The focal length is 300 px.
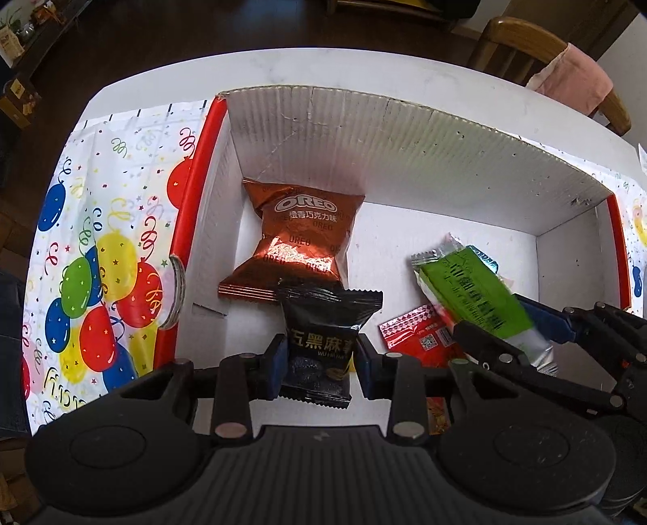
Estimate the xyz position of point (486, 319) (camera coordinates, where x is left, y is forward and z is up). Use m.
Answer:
(-0.105, 0.169, -0.032)

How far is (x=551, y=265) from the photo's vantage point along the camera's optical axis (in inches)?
8.62

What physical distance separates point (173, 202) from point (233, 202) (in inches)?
2.86

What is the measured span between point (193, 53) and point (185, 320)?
1683 mm

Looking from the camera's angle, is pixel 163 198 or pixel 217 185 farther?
pixel 163 198

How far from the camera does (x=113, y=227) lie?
209 mm

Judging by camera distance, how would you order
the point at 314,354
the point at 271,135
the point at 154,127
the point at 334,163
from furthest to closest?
the point at 154,127
the point at 334,163
the point at 271,135
the point at 314,354

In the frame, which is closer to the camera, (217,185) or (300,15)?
(217,185)

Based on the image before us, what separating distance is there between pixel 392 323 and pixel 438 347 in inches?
1.51

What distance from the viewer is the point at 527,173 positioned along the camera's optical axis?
0.530 feet

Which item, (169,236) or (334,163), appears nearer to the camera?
(334,163)

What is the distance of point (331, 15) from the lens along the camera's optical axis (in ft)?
4.260

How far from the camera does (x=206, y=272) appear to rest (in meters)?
0.147

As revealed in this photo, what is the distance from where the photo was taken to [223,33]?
122.9 centimetres

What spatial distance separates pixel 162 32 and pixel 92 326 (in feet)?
6.488

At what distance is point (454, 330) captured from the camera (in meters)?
0.168

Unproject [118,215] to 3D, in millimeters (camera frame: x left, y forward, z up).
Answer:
(172, 215, 46)

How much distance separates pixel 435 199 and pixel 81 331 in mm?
311

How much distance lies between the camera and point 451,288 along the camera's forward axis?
191mm

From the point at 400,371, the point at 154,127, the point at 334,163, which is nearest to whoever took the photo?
the point at 400,371

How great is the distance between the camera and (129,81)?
254 millimetres

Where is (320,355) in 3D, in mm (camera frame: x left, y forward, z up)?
(0, 141, -42)

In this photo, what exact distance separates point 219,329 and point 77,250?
0.164 m
